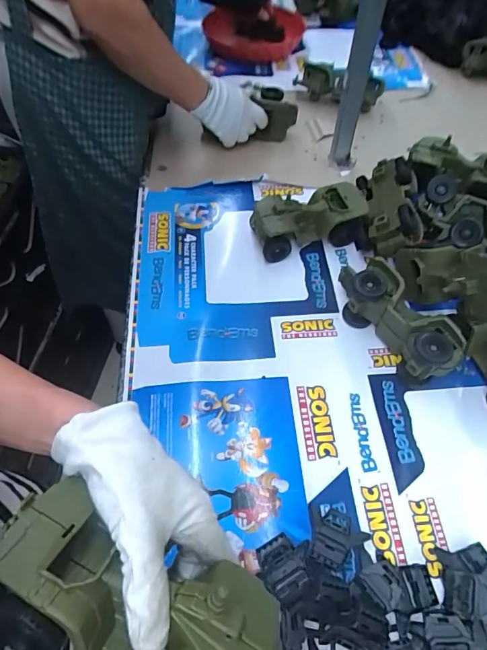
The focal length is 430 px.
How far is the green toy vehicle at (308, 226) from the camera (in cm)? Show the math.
Edge pixels: (253, 233), (367, 205)
Physical span: about 18.6 cm
Span in the image = sqrt((367 - 253)^2 + (233 - 205)^2) = 117 px
Distance from the camera = focal length * physical span / span in the image = 430 * 18.6 / 117 = 68.4 cm
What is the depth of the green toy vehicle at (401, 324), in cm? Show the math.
Edge pixels: (341, 269), (454, 369)
Physical span: about 20.3 cm
Span in the image = sqrt((454 - 341)^2 + (369 - 269)^2) = 151 px
Distance from the camera = focal length * physical span / span in the image = 430 * 20.3 / 151 = 57.8 cm
